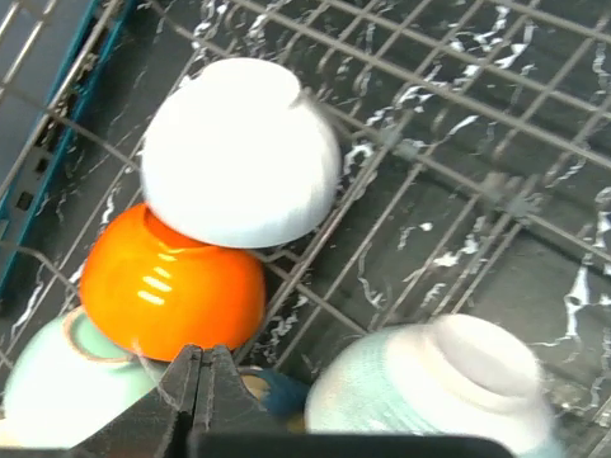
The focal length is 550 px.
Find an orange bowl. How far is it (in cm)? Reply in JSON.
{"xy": [172, 289], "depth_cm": 30.0}
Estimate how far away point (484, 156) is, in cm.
35.5
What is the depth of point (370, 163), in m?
0.39
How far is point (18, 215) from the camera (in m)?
0.51
